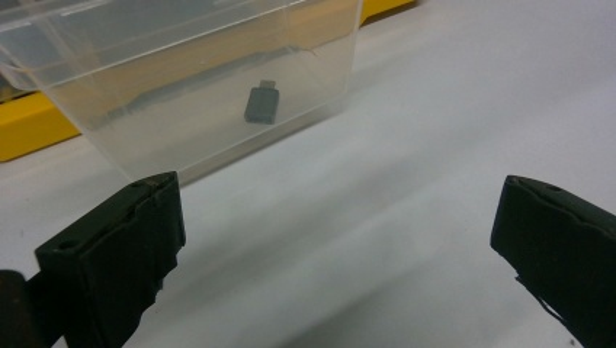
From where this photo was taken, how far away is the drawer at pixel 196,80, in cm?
11.8
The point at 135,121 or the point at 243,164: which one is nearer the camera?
point at 135,121
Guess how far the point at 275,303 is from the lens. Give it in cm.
13.4
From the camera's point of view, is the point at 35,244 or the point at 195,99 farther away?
point at 35,244
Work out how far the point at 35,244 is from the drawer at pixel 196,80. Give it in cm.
11.6
